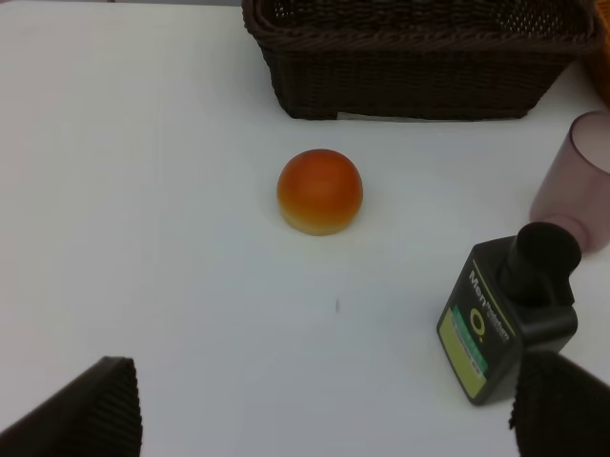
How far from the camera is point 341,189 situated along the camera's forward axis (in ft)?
1.39

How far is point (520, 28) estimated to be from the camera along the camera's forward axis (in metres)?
0.56

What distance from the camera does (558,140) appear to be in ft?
1.73

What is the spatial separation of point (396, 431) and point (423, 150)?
0.827ft

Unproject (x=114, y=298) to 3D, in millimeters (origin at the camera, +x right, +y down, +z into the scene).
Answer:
(-138, 47, 410)

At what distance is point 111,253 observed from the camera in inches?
17.03

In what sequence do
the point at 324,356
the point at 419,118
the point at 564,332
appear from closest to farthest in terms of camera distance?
the point at 564,332, the point at 324,356, the point at 419,118

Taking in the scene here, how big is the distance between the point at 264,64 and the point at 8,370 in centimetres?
35.9

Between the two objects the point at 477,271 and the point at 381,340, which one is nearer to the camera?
the point at 477,271

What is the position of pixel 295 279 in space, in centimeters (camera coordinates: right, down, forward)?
(-1.1, 3.5, 42.7)

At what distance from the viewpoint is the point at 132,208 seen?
1.509 ft

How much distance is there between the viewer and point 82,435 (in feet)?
0.31

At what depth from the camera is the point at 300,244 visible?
44.7cm

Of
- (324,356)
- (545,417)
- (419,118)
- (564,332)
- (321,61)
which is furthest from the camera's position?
(419,118)

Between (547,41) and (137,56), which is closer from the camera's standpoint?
(547,41)

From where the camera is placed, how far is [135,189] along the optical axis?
18.55 inches

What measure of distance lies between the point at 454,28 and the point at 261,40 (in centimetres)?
25.3

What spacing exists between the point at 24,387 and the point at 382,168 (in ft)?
1.04

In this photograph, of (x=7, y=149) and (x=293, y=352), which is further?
(x=7, y=149)

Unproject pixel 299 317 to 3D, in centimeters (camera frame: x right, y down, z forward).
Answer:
(-0.7, 6.1, 40.8)

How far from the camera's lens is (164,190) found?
47.3 cm

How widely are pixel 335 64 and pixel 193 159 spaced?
0.14 metres

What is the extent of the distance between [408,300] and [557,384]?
1.077 feet
